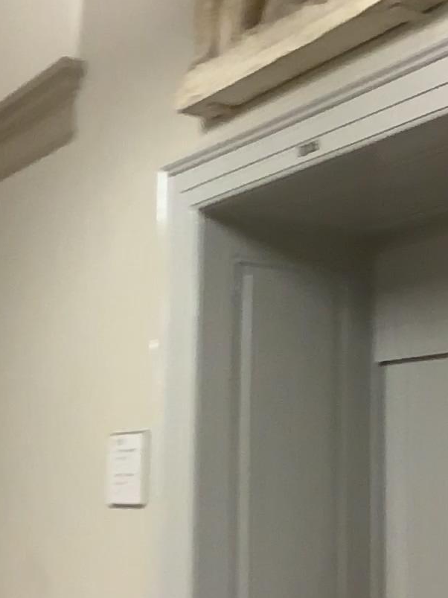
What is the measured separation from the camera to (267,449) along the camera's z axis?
332 cm

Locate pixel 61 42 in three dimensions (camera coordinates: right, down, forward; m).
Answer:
(-0.55, -0.87, 4.04)

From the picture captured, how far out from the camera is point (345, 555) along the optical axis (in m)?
3.40

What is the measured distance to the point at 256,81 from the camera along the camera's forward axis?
9.95ft

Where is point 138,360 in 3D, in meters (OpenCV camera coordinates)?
(-0.25, 0.18, 3.45)

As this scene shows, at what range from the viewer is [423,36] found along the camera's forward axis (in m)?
2.51

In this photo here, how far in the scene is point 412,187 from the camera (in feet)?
9.93

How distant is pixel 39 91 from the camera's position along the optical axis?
4.06 metres

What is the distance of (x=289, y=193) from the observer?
10.2 feet

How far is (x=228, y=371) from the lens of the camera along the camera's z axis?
327 centimetres

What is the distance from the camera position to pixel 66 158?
4.07 m

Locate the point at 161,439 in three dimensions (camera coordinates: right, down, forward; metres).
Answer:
(-0.17, 0.38, 3.25)
